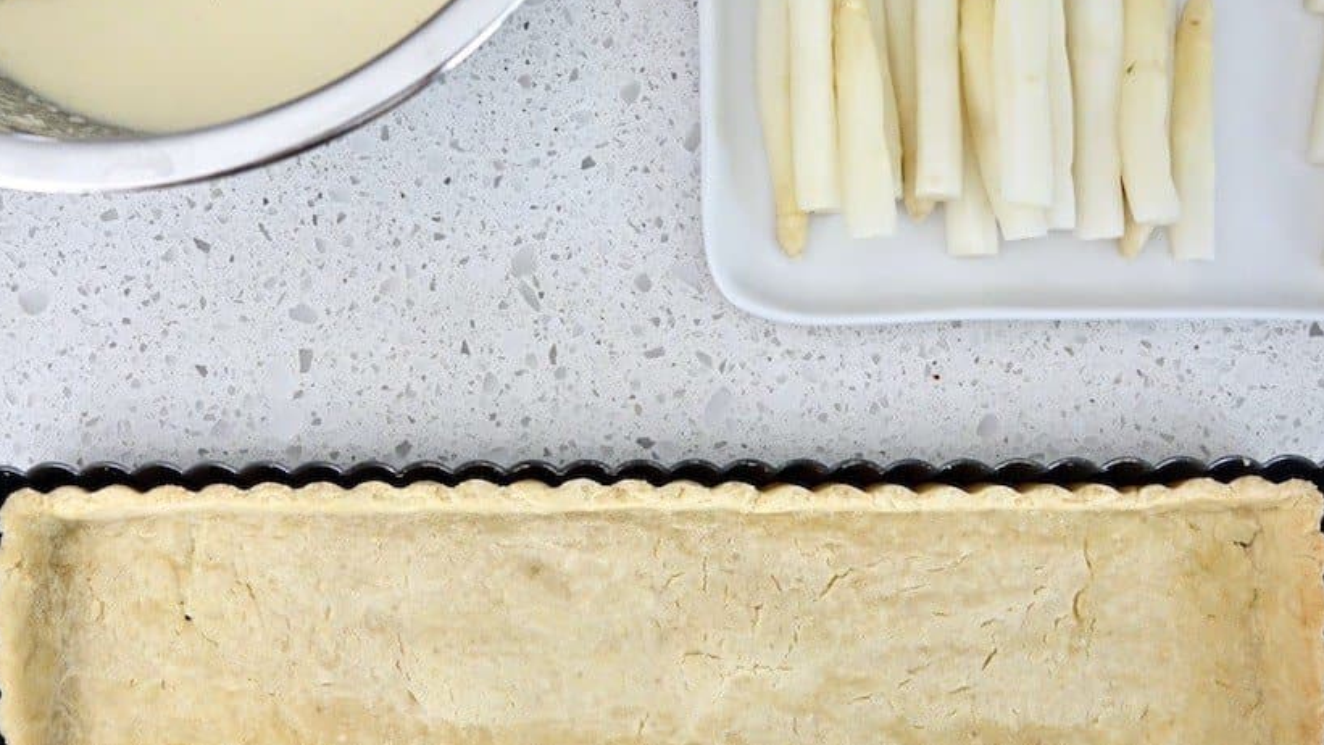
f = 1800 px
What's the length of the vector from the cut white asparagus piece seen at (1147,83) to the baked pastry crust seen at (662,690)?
around 196 mm
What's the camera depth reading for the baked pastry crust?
around 450 mm
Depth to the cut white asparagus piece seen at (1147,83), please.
around 452 mm
